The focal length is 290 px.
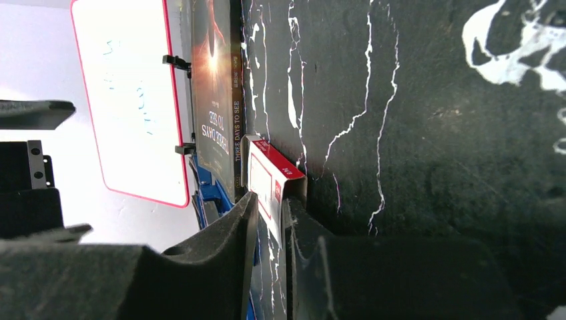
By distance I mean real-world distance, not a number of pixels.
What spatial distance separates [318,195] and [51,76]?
2.997ft

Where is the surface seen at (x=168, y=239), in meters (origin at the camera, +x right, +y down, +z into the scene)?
(-0.345, 0.230, 0.864)

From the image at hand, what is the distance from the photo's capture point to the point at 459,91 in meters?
0.063

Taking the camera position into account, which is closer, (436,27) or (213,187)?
(436,27)

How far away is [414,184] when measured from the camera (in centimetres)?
7.8

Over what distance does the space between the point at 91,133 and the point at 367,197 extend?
889mm

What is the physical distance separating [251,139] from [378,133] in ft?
0.376

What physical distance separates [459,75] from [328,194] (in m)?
0.070

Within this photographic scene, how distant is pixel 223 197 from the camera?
327mm

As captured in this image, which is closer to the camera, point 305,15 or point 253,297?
point 305,15

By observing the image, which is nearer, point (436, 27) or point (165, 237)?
point (436, 27)

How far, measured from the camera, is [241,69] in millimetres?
235

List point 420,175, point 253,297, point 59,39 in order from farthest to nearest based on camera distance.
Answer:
point 59,39 → point 253,297 → point 420,175

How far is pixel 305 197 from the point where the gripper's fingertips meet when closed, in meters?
0.021

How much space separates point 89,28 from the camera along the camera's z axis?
1.919 feet

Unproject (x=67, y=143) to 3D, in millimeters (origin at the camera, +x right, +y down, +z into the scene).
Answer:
(-580, -52, 766)

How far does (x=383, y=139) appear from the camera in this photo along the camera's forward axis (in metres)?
0.088

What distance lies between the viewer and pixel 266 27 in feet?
0.567

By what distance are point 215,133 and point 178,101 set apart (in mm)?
266

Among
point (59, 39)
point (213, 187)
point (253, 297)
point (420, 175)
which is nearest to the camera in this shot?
point (420, 175)

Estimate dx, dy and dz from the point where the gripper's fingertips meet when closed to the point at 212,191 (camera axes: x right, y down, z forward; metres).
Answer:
(-0.077, 0.017, 0.198)

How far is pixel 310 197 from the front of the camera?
0.138 meters

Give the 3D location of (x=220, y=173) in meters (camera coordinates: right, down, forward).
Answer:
(-0.068, 0.011, 0.314)

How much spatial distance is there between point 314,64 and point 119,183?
665mm

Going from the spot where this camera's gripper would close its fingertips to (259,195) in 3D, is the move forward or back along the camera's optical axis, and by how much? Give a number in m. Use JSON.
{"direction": "forward", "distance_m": 0.024}

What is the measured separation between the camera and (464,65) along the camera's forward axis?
62mm

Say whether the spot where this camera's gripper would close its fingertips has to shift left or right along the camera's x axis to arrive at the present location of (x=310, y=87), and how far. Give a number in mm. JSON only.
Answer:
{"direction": "right", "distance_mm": 20}
